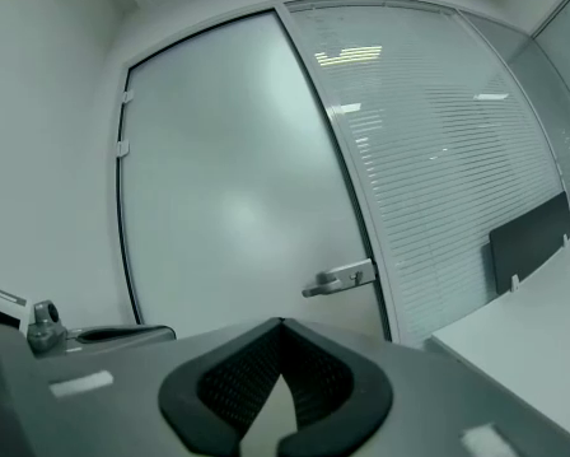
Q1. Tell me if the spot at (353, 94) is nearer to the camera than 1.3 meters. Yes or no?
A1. yes

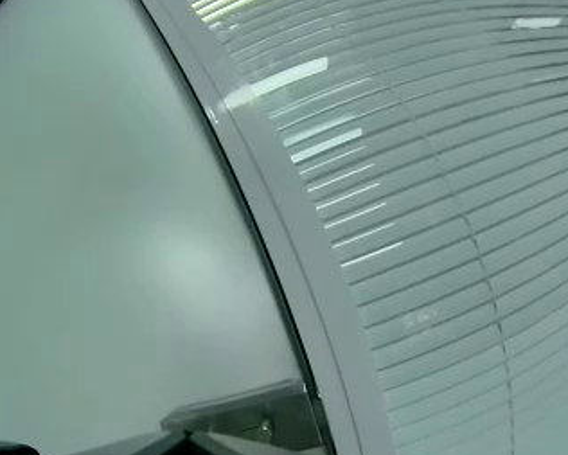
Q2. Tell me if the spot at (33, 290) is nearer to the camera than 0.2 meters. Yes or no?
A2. no

